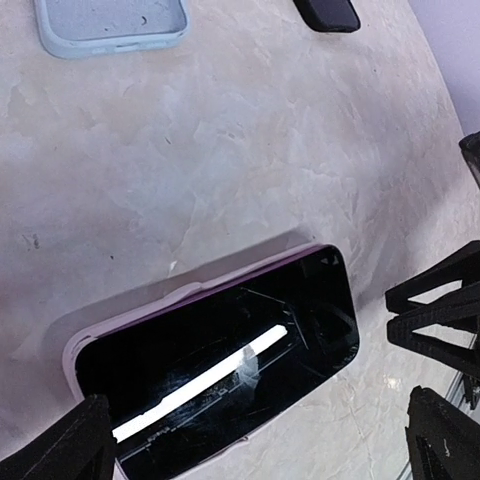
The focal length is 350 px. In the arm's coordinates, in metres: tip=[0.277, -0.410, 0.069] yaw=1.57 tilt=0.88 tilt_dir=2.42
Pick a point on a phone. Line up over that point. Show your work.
Phone: at (201, 372)
Spot straight below the gripper: (182, 384)
Offset right in the picture ~ 0.008 m
Offset up in the picture ~ 0.005 m
Picture right, in the arm's axes = (cos(yaw), sin(yaw)) = (cos(1.57), sin(1.57)) = (0.001, 1.000)
Picture up, in the arm's axes = (-sin(yaw), cos(yaw)) = (-1.000, 0.001)
Move = offset right * picture right + offset up * picture up = 0.008 * (0.001, 1.000) + 0.005 * (-1.000, 0.001) = (-0.005, 0.008) m
Goal = tip + move = (0.277, -0.410) + (-0.005, 0.008) = (0.272, -0.402) m
Length of the move = sqrt((-0.005)**2 + 0.008**2) = 0.009 m
Lined up already (within 0.02 m)? 0.009 < 0.02, so yes
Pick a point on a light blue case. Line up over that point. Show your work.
Light blue case: at (77, 29)
Spot straight below the gripper: (182, 384)
Offset right in the picture ~ -0.057 m
Offset up in the picture ~ 0.152 m
Picture right, in the arm's axes = (cos(yaw), sin(yaw)) = (cos(1.57), sin(1.57)) = (0.001, 1.000)
Picture up, in the arm's axes = (-sin(yaw), cos(yaw)) = (-1.000, 0.001)
Move = offset right * picture right + offset up * picture up = -0.057 * (0.001, 1.000) + 0.152 * (-1.000, 0.001) = (-0.152, -0.057) m
Goal = tip + move = (0.277, -0.410) + (-0.152, -0.057) = (0.125, -0.467) m
Length of the move = sqrt((-0.152)**2 + (-0.057)**2) = 0.162 m
Lined up already (within 0.02 m)? 0.162 >= 0.02, so no
